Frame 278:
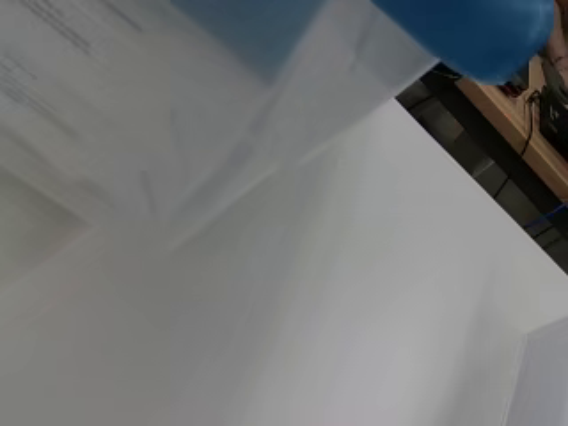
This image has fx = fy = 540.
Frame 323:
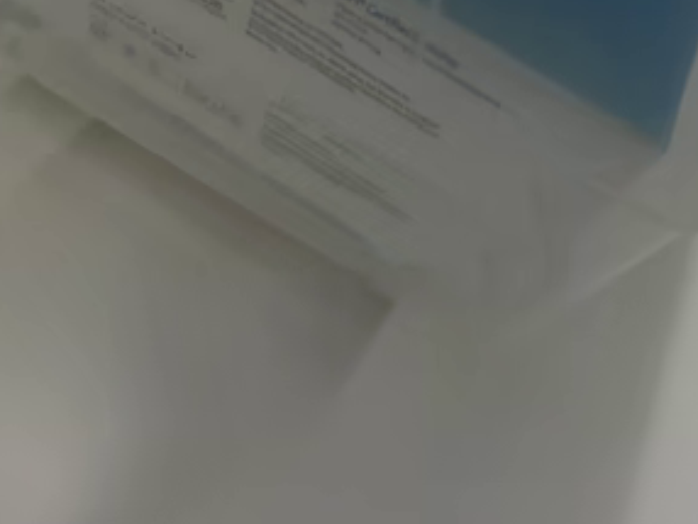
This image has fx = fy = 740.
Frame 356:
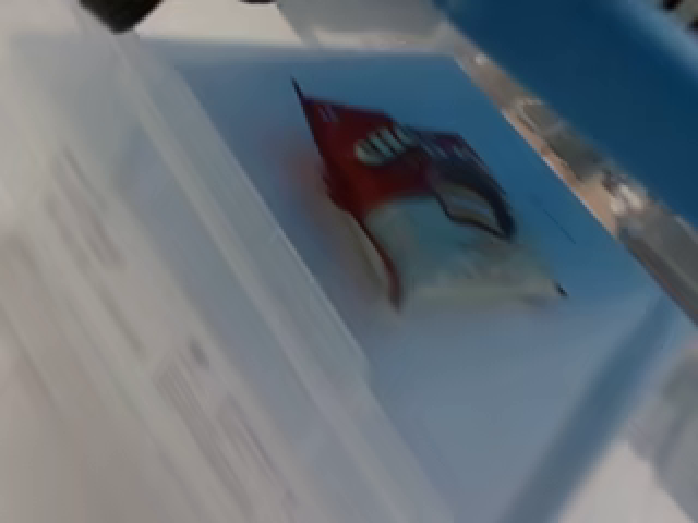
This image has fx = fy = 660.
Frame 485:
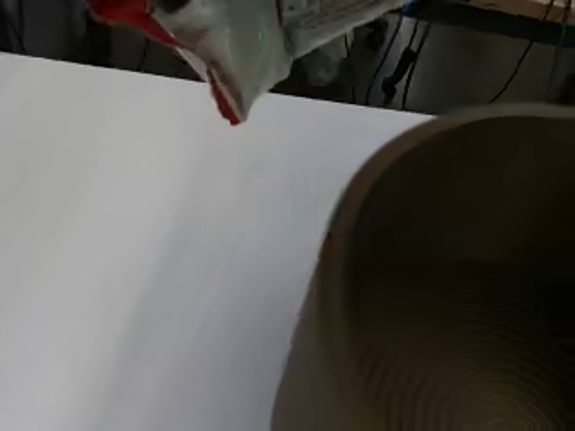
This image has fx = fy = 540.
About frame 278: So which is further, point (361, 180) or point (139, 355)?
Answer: point (361, 180)
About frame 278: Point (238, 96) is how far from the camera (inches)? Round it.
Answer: 7
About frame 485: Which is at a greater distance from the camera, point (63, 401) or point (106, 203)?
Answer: point (106, 203)
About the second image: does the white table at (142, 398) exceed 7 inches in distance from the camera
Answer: yes
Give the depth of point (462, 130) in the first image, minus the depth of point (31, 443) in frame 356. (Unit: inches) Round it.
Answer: 30
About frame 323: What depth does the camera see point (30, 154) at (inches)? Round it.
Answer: 12
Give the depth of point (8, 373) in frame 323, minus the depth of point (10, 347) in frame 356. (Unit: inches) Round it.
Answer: -2
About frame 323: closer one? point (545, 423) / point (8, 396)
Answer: point (8, 396)
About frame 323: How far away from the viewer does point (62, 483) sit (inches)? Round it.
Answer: 9
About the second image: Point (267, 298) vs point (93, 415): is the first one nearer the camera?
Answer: no
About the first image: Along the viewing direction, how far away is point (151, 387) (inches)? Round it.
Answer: 10
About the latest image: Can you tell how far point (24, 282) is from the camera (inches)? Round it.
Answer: 14
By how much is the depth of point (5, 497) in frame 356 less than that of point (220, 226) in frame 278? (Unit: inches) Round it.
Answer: 2
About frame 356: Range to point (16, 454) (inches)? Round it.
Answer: 11
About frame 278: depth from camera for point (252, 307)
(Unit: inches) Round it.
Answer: 12
